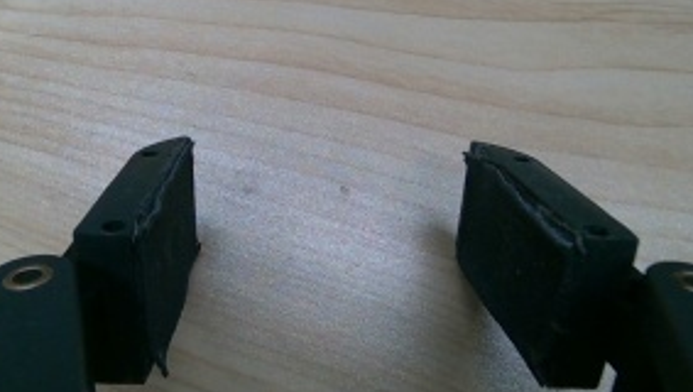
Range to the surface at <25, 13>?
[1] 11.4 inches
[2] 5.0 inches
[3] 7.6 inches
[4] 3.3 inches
[2]
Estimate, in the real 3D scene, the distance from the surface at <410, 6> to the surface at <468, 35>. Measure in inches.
0.7 inches.
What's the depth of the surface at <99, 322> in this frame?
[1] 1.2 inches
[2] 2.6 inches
[2]
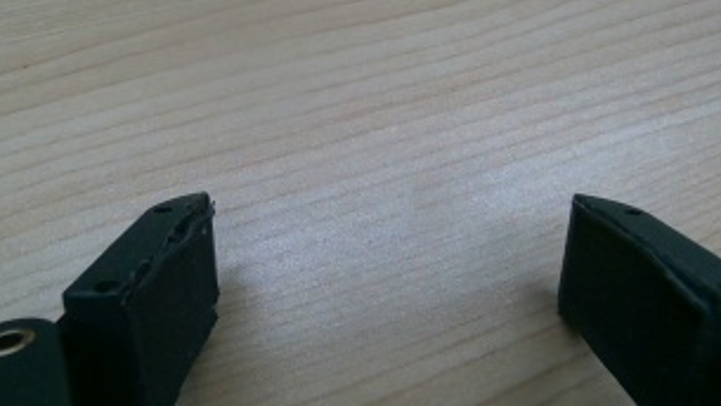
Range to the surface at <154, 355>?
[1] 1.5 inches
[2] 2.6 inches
[2]
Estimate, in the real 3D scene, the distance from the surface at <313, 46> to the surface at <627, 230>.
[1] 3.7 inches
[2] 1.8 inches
[1]
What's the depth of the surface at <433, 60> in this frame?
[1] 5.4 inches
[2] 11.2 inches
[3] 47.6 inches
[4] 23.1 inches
[1]
